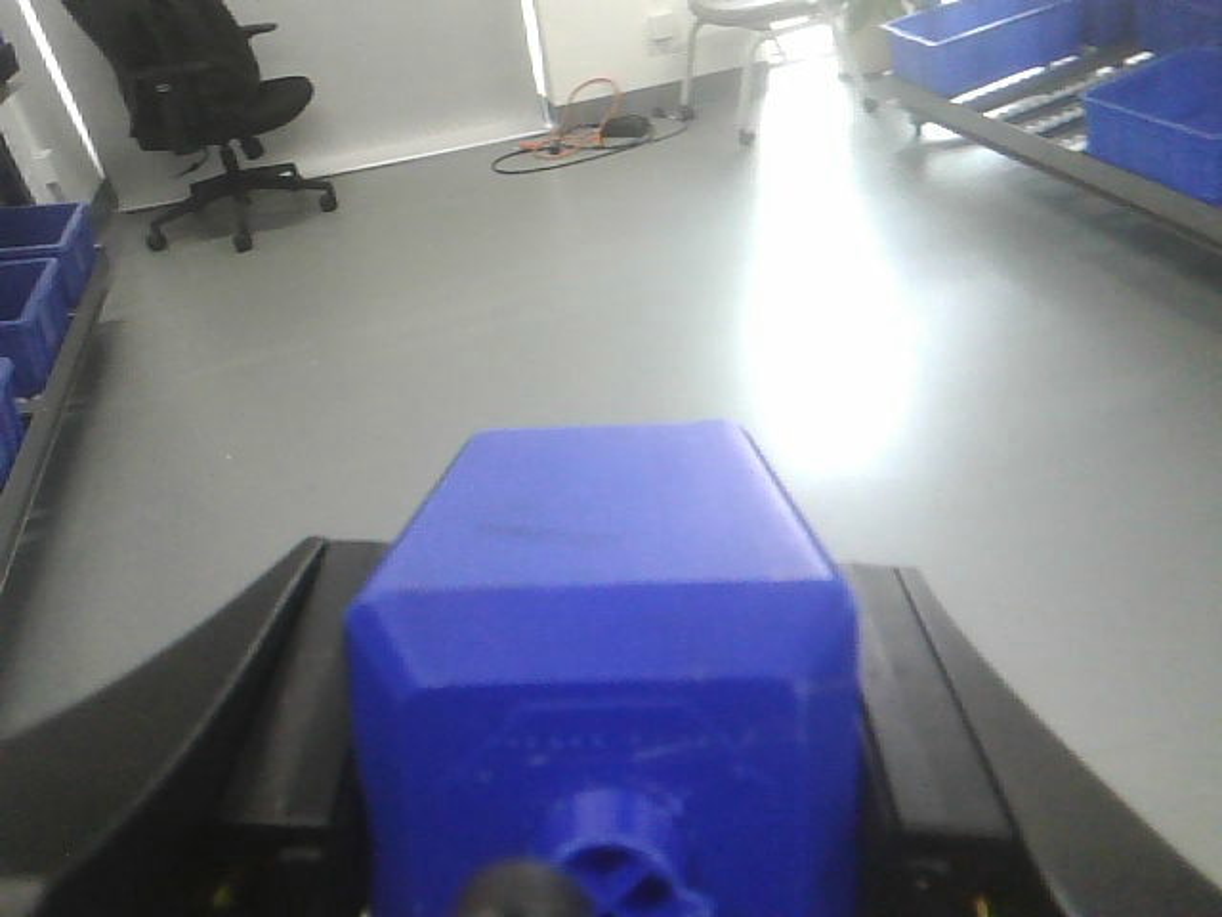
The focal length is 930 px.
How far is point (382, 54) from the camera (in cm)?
354.4
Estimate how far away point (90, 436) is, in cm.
224.8
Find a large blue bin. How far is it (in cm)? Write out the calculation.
Location: (604, 635)
Endpoints: (352, 669), (854, 669)
Size in the image = 854 - 352 = 502 px
Actual size: about 4.3 cm
Distance = focal length * actual size / size in the image = 930 * 4.3 / 502 = 8.0 cm
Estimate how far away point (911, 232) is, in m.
2.559
